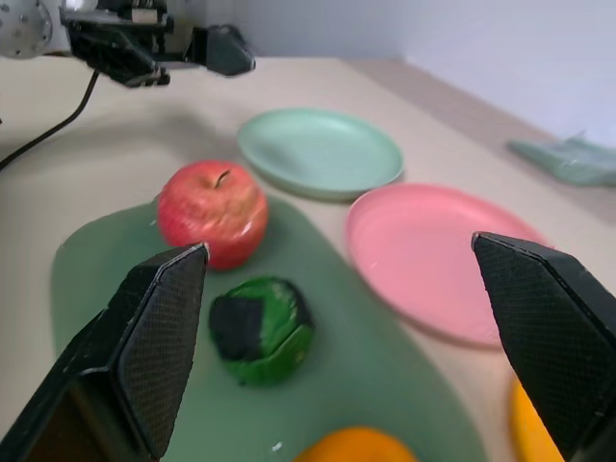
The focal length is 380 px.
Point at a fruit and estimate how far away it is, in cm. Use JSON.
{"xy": [213, 204], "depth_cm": 24.7}
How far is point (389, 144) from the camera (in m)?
0.477
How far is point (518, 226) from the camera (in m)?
0.365
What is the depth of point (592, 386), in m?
0.061
